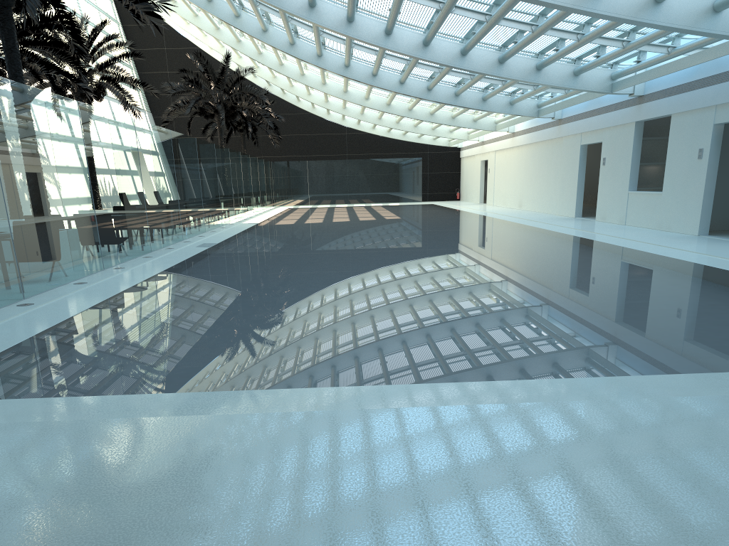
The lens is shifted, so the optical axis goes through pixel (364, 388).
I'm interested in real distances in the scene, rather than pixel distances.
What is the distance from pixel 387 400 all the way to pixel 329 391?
465 millimetres

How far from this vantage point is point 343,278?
926 centimetres

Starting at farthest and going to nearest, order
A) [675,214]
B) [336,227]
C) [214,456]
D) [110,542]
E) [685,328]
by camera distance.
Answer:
1. [336,227]
2. [675,214]
3. [685,328]
4. [214,456]
5. [110,542]

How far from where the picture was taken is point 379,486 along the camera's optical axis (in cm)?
281

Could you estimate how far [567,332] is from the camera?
5.68m

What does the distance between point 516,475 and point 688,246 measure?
35.4 feet

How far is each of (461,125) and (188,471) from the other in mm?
27297

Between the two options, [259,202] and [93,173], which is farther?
[259,202]

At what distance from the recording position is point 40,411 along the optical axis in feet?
13.0

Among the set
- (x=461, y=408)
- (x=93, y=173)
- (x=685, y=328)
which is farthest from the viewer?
(x=93, y=173)

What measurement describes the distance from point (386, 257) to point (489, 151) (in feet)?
75.6

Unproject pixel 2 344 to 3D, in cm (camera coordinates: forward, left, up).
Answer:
(579, 338, 41)

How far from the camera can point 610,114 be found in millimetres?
17591

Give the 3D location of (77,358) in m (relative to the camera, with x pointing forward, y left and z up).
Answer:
(5.26, 2.43, 0.25)

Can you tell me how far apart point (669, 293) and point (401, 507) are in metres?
6.09

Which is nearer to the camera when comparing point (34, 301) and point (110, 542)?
point (110, 542)

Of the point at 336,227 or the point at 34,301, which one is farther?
the point at 336,227

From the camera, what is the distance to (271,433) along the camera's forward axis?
136 inches

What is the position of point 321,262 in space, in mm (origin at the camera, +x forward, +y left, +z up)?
(11161, 774, 2263)

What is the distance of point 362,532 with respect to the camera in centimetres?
245

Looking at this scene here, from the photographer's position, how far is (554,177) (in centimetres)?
2250

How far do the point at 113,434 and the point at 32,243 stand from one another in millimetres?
5950

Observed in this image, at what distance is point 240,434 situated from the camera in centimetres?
345
